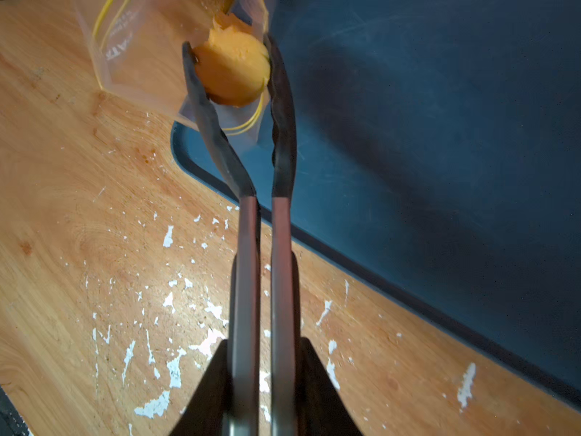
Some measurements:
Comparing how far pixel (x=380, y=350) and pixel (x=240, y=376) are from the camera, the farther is pixel (x=380, y=350).
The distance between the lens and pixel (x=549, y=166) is 186 millimetres.
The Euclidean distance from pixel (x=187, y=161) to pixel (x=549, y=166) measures 274 millimetres.
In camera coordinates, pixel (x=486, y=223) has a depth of 188 millimetres.
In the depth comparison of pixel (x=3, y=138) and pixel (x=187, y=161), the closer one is pixel (x=187, y=161).
